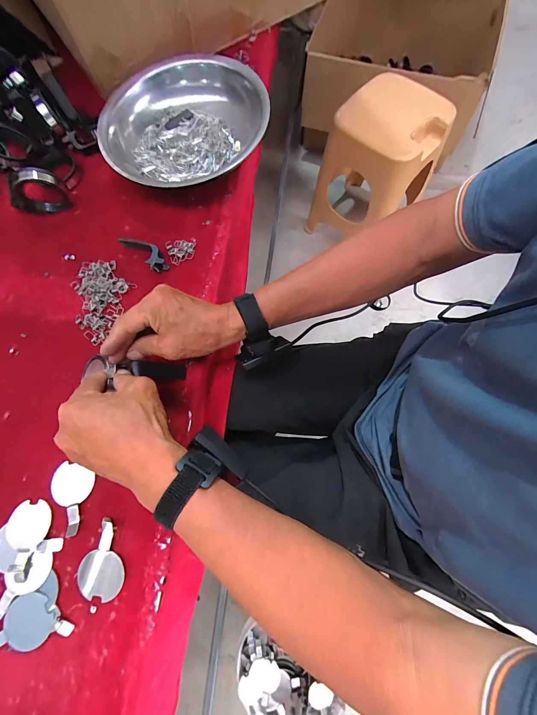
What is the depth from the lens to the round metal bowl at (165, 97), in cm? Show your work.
Edge pixels: (97, 122), (268, 122)
Real size parallel to the image plane ≈ 26.9 cm
Size in the image = 268 - 97 = 171 px
Focal length ≈ 290 px
Depth = focal length × real size / size in the image = 290 × 26.9 / 171 = 45.6 cm
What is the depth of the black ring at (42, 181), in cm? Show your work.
Edge pixels: (10, 197), (69, 197)
Real size parallel to the image plane ≈ 9.1 cm
Size in the image = 69 - 10 = 59 px
Depth = focal length × real size / size in the image = 290 × 9.1 / 59 = 44.7 cm
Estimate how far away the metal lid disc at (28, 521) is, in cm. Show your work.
Edge pixels: (28, 500), (28, 549)
Real size parallel to the image plane ≈ 5.9 cm
Size in the image = 549 - 500 = 49 px
Depth = focal length × real size / size in the image = 290 × 5.9 / 49 = 34.9 cm
